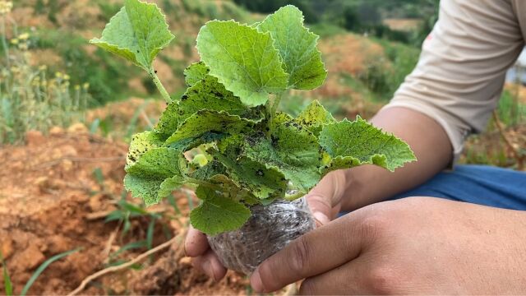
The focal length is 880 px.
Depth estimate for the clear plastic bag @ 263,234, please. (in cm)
Around 63.2 centimeters.
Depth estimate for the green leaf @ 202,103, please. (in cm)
Around 54.1 centimeters.
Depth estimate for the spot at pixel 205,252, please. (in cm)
Around 71.3 centimeters.
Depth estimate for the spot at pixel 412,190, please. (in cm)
Around 90.3 centimeters.
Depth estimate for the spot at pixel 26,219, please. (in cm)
Around 94.7 centimeters.
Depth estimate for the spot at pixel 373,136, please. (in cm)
Around 54.9 centimeters.
